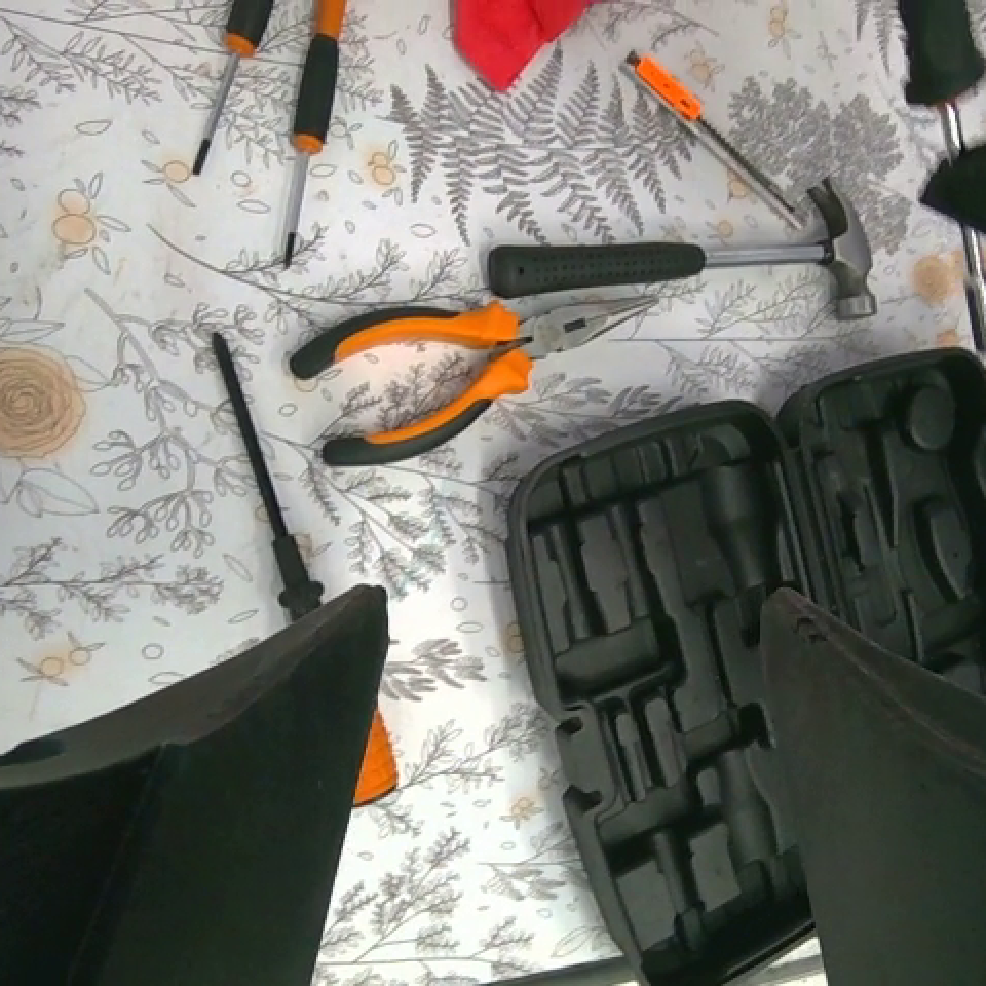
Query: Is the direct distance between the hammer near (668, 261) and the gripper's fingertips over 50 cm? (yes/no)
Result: No
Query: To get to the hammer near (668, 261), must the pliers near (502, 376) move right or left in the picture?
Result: Right
